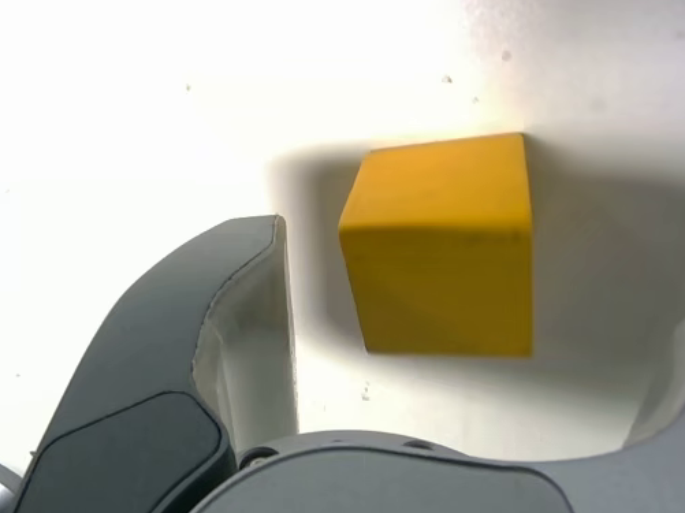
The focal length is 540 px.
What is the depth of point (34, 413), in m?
0.309
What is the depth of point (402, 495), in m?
0.056
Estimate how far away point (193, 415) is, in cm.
7.1
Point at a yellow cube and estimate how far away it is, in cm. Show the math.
Pixel: (436, 220)
Endpoints: (341, 244), (531, 244)
Size in the image = 531 - 341 = 190 px
Actual size ≈ 3.9 cm
Distance from the camera = focal length * actual size / size in the image = 540 * 3.9 / 190 = 11.1 cm
